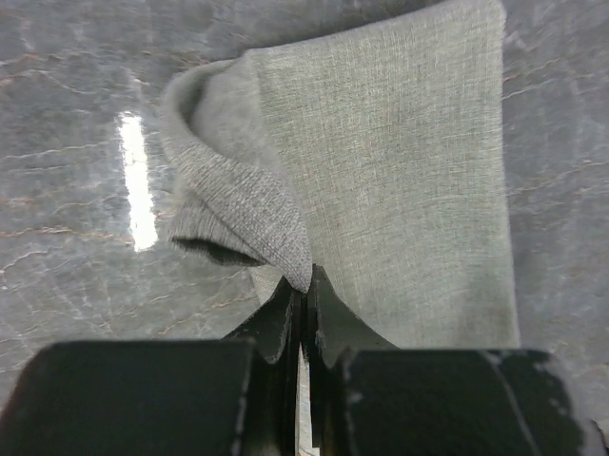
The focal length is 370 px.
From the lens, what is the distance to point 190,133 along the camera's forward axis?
0.488 feet

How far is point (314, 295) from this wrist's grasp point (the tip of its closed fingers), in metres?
0.04

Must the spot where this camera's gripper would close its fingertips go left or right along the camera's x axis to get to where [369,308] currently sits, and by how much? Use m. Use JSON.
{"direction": "right", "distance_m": 0.040}

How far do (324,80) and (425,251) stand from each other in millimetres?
122

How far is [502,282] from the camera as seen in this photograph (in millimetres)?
256

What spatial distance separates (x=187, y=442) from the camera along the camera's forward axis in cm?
2.9

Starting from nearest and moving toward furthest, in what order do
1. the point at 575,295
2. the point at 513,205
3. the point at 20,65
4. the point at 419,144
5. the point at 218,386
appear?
the point at 218,386 → the point at 20,65 → the point at 419,144 → the point at 513,205 → the point at 575,295

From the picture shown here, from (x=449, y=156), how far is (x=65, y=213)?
0.21m

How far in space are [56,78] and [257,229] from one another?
0.417ft

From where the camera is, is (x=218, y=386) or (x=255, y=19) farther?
(x=255, y=19)

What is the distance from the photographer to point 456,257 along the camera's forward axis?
0.24m

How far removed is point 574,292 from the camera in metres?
0.28

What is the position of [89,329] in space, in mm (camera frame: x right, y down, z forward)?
(-130, 59, 218)

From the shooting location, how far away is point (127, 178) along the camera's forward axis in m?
0.19

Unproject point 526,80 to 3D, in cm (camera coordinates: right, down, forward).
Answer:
(12.6, -8.7, 21.4)

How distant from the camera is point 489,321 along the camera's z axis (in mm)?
265

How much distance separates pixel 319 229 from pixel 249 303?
65 mm

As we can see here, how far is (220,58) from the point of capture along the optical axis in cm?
18.0

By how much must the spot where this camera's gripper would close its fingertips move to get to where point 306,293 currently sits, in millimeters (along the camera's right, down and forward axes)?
(1, 1, -32)

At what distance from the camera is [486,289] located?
0.836 feet

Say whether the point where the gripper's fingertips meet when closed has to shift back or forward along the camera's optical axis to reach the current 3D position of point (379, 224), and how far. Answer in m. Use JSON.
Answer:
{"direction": "forward", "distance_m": 0.074}

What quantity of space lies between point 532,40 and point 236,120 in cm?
17.4

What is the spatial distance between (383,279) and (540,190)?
12.1cm

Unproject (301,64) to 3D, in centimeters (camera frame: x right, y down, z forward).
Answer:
(-0.4, -8.1, 18.1)

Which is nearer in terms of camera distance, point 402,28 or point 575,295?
point 402,28

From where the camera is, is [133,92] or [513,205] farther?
[513,205]

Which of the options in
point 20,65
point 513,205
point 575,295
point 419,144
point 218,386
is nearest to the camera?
point 218,386
